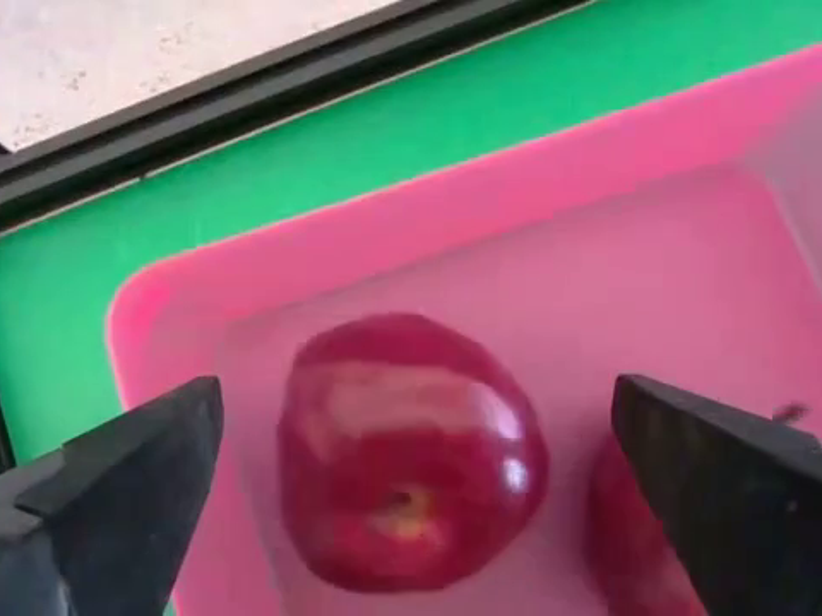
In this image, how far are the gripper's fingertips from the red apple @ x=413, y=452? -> 40 millimeters.
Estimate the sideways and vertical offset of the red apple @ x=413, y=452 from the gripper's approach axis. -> Right 2 millimeters / down 29 millimeters.
